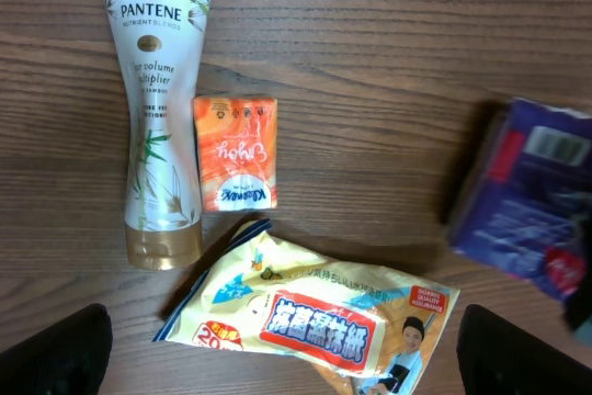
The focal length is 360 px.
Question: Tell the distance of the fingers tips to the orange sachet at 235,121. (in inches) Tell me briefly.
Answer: It's 5.9 in.

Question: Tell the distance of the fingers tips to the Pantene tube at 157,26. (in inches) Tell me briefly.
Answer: It's 6.2 in.

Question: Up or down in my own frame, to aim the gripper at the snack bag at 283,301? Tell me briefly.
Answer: Go down.

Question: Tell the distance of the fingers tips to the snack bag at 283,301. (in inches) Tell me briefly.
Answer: It's 7.0 in.

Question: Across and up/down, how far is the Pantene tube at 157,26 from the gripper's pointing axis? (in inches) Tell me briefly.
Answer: Move the gripper 2.4 in left and 2.8 in up.

